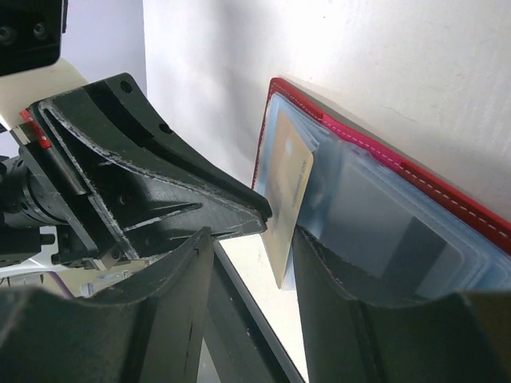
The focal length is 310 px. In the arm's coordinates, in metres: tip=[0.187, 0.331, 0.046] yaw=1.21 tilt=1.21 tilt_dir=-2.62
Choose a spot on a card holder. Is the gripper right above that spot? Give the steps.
Card holder: pixel (362, 209)
Spot straight below the gripper: (310, 222)
Error right in the picture ≈ 0.034 m
Error up in the picture ≈ 0.015 m
Picture right, in the arm's axes = (cos(yaw), sin(yaw)) = (cos(1.21), sin(1.21)) = (0.353, 0.936)
Picture up, in the arm's axes = (-sin(yaw), cos(yaw)) = (-0.936, 0.353)
Move = error right * picture right + error up * picture up = 0.034 * (0.353, 0.936) + 0.015 * (-0.936, 0.353) = (-0.002, 0.037) m
Goal = tip + move = (0.187, 0.331) + (-0.002, 0.037) = (0.185, 0.368) m
Length of the move = sqrt((-0.002)^2 + 0.037^2) = 0.037 m
Lined up (within 0.02 m)? 0.037 >= 0.02, so no
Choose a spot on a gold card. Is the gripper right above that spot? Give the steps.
Gold card: pixel (291, 159)
Spot straight below the gripper: (310, 222)
Error right in the picture ≈ -0.013 m
Error up in the picture ≈ 0.031 m
Picture right, in the arm's axes = (cos(yaw), sin(yaw)) = (cos(1.21), sin(1.21)) = (0.353, 0.936)
Picture up, in the arm's axes = (-sin(yaw), cos(yaw)) = (-0.936, 0.353)
Move = error right * picture right + error up * picture up = -0.013 * (0.353, 0.936) + 0.031 * (-0.936, 0.353) = (-0.034, -0.001) m
Goal = tip + move = (0.187, 0.331) + (-0.034, -0.001) = (0.153, 0.330) m
Length of the move = sqrt((-0.034)^2 + (-0.001)^2) = 0.034 m
Lined up (within 0.02 m)? 0.034 >= 0.02, so no
